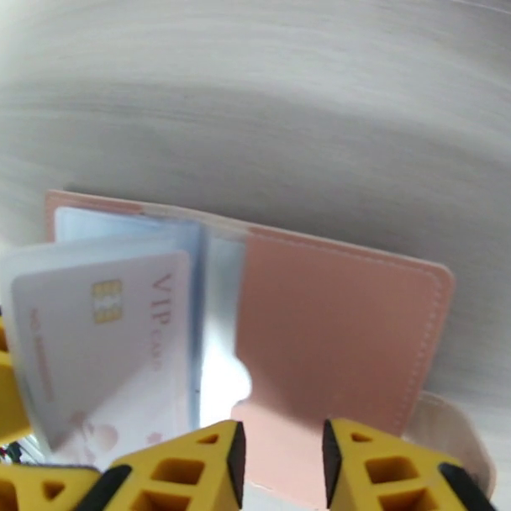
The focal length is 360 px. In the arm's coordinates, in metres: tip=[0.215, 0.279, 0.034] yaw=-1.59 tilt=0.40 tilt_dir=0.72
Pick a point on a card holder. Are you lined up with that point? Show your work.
Card holder: at (337, 337)
Going straight down, the gripper lands at: (309, 411)
Error right in the image ≈ 0.006 m
Error up in the image ≈ 0.026 m
Image right, in the arm's axes = (cos(yaw), sin(yaw)) = (cos(-1.59), sin(-1.59)) = (-0.019, -1.000)
Image up, in the arm's axes = (-sin(yaw), cos(yaw)) = (1.000, -0.019)
Move = error right * image right + error up * image up = 0.006 * (-0.019, -1.000) + 0.026 * (1.000, -0.019) = (0.026, -0.006) m
New position = tip + move = (0.215, 0.279) + (0.026, -0.006) = (0.241, 0.273) m
Length of the move = sqrt(0.026^2 + (-0.006)^2) = 0.027 m
Lined up (within 0.02 m)? 0.027 >= 0.02, so no
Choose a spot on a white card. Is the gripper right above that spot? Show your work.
White card: at (98, 337)
Going straight down, the gripper lands at: (309, 411)
Error right in the image ≈ -0.050 m
Error up in the image ≈ 0.030 m
Image right, in the arm's axes = (cos(yaw), sin(yaw)) = (cos(-1.59), sin(-1.59)) = (-0.019, -1.000)
Image up, in the arm's axes = (-sin(yaw), cos(yaw)) = (1.000, -0.019)
Move = error right * image right + error up * image up = -0.050 * (-0.019, -1.000) + 0.030 * (1.000, -0.019) = (0.031, 0.049) m
New position = tip + move = (0.215, 0.279) + (0.031, 0.049) = (0.246, 0.328) m
Length of the move = sqrt(0.031^2 + 0.049^2) = 0.058 m
Lined up (within 0.02 m)? 0.058 >= 0.02, so no
